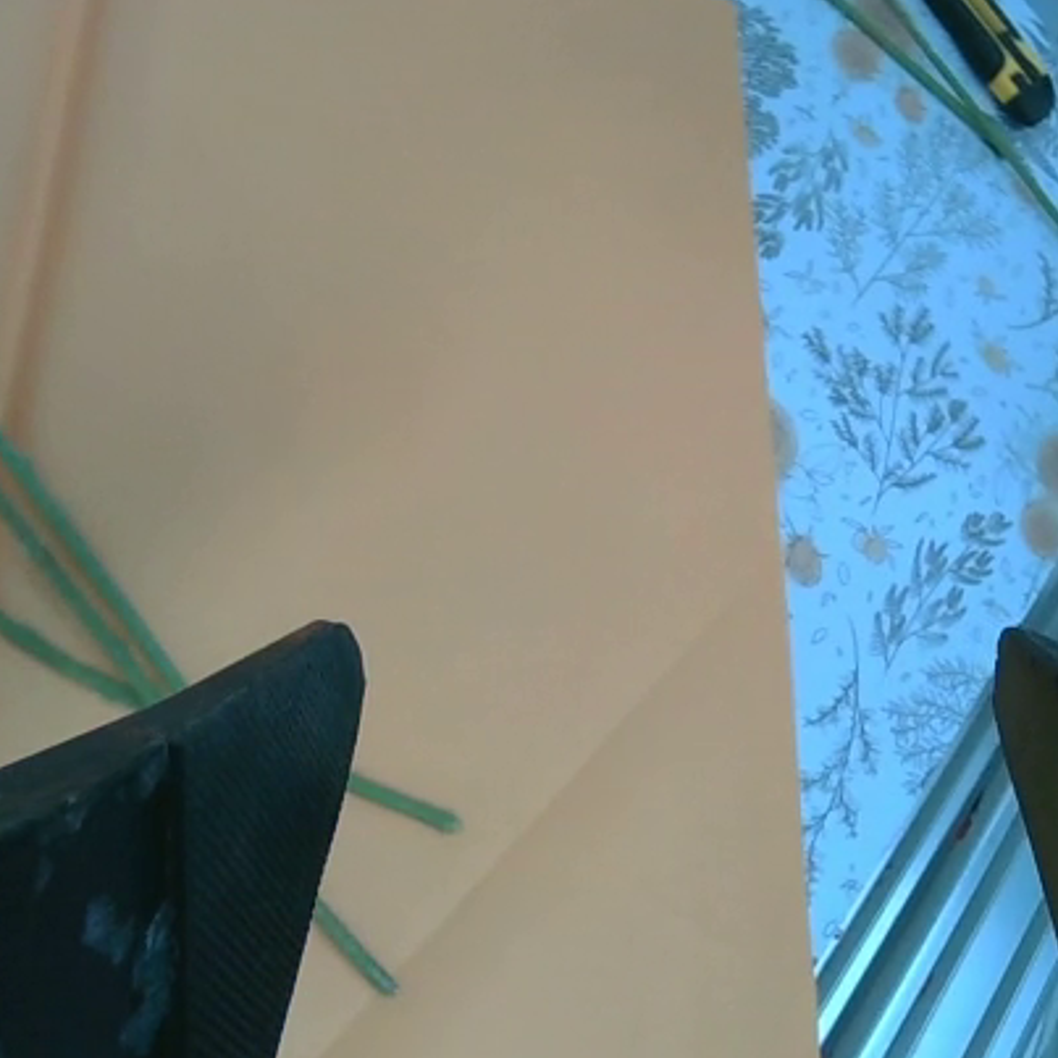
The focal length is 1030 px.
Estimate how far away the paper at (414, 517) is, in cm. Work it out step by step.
Real size ≈ 24.7 cm
Endpoints: (94, 542), (772, 490)
Apparent size = √((772 - 94)² + (542 - 490)²) = 680 px
Depth = focal length × real size / apparent size = 1030 × 24.7 / 680 = 37.4 cm
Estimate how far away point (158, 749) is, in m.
0.10
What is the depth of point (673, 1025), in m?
0.34
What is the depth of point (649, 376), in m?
0.42
